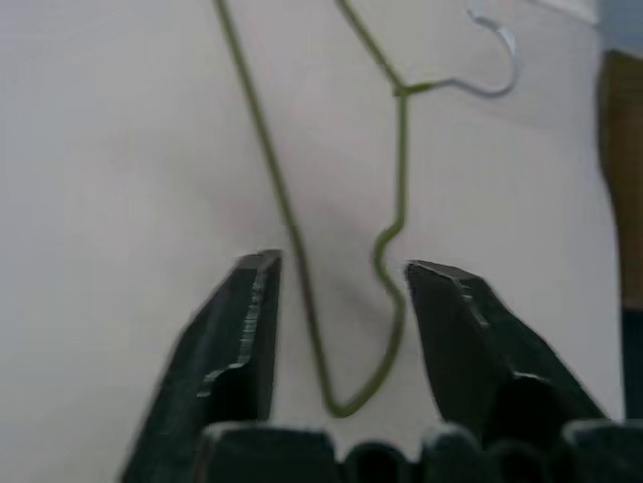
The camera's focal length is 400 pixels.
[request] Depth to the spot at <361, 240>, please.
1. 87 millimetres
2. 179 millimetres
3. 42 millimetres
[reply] 2.
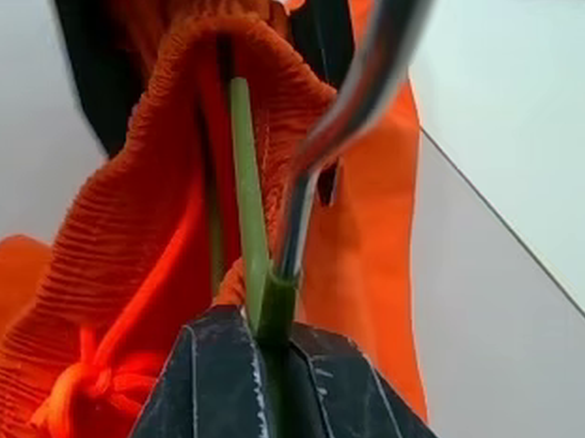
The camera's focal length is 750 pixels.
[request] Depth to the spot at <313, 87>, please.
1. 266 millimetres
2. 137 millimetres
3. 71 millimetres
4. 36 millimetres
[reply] 2.
